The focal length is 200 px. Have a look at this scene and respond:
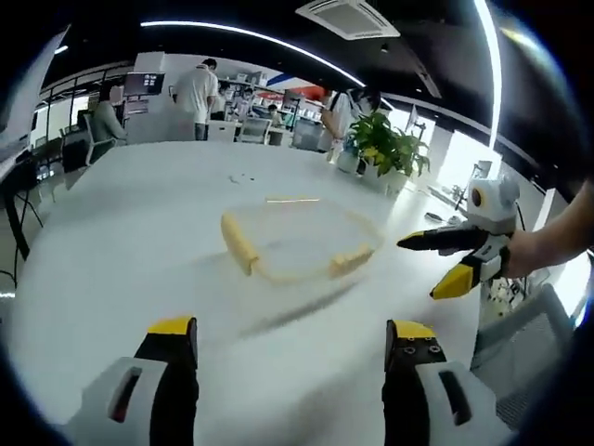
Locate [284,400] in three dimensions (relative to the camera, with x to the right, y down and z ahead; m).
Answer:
(-0.007, 0.131, 0.110)

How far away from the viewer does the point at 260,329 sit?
164 millimetres

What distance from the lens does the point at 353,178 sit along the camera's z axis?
33.11 inches

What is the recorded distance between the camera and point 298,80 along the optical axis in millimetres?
4621

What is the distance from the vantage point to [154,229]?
233mm

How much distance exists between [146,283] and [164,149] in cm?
70.2

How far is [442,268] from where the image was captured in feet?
1.144

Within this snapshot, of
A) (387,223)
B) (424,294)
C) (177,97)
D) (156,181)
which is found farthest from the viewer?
(177,97)

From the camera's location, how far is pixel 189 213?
11.51 inches

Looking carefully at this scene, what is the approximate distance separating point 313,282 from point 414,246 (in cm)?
17.0

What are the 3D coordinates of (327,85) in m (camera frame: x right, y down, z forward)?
(0.992, -4.293, 4.587)

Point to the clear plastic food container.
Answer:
(299,240)

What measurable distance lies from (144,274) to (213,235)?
116 mm

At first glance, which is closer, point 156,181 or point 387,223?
point 156,181

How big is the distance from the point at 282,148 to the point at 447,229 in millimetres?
1046

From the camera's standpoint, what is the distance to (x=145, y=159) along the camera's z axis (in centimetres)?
47.9

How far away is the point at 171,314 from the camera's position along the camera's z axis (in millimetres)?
145

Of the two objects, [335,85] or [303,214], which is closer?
[303,214]

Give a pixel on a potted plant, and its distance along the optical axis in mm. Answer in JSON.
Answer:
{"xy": [385, 149], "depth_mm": 676}
